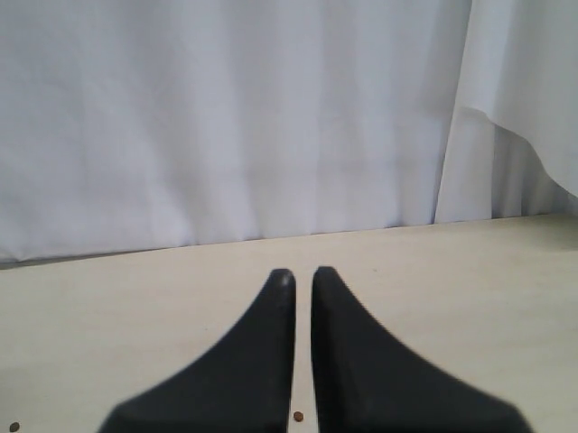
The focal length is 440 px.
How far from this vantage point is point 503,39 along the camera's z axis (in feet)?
2.11

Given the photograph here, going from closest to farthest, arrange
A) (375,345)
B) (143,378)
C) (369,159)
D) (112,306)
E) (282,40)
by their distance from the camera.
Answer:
(375,345) → (143,378) → (112,306) → (282,40) → (369,159)

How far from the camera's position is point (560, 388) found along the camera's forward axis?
401 millimetres

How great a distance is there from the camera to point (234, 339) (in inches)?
3.13

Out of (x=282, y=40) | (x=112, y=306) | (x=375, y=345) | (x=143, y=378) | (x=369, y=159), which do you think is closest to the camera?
(x=375, y=345)

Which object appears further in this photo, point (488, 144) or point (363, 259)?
point (488, 144)

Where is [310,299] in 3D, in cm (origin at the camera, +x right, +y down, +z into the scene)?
(2.7, 12.6, 55.2)

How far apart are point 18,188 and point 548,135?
0.75 metres

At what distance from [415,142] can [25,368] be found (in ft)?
1.94

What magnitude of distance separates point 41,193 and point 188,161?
213 millimetres

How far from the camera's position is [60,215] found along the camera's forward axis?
2.177 feet

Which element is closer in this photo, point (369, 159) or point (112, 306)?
point (112, 306)

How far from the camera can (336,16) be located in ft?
2.03

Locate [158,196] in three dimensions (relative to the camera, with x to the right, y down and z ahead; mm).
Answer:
(-198, -4, 679)

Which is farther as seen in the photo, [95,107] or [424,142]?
[424,142]

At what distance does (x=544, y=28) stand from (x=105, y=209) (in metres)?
0.67

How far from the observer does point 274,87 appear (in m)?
0.64

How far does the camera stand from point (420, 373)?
0.07 metres

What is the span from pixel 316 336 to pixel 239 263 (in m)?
0.56

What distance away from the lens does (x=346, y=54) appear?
2.093 feet

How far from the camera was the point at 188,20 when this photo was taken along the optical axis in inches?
23.87

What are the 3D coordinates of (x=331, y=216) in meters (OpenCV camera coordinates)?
(0.071, 0.028, 0.727)

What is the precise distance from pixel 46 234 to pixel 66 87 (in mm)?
222
